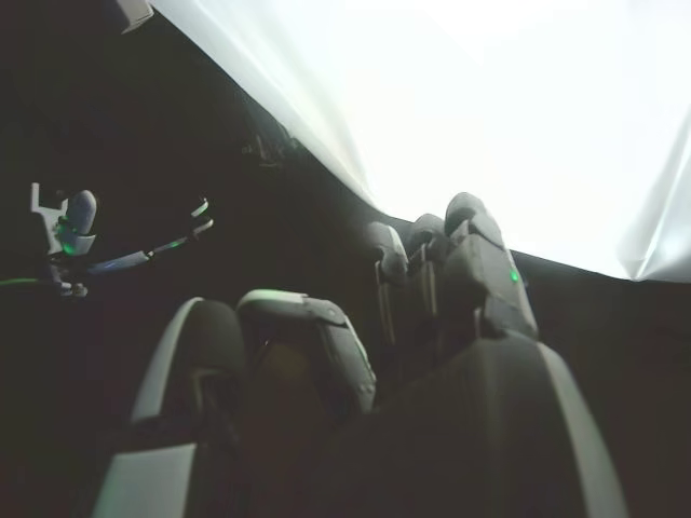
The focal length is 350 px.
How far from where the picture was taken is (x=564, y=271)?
0.69 metres
